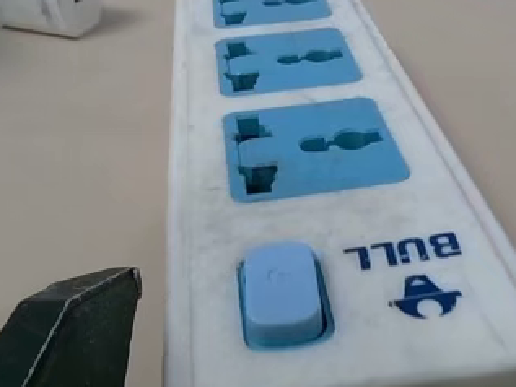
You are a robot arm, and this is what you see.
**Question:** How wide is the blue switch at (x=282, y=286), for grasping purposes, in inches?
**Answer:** 0.4 inches

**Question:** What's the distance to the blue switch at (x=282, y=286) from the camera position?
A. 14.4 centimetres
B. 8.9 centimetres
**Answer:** B

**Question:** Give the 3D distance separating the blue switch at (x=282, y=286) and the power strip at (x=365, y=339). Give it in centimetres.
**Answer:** 1.3 centimetres

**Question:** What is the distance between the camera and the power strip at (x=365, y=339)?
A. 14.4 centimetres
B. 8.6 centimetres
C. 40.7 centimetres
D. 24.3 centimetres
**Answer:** B

